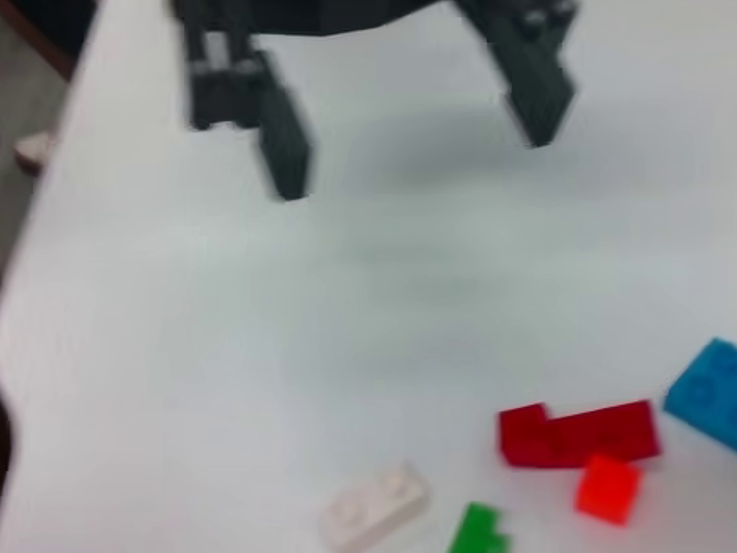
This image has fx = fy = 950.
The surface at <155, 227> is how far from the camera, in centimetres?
Looks like 40.4 cm.
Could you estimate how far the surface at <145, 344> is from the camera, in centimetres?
The camera is 35.7 cm from the surface at <145, 344>.
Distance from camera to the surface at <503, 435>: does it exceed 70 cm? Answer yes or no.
No
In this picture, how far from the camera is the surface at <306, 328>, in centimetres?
Maybe 35.4 cm.
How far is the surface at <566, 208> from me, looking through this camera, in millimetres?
385 mm, roughly.
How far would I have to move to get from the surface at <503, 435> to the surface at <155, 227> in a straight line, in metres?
I'd say 0.183 m.
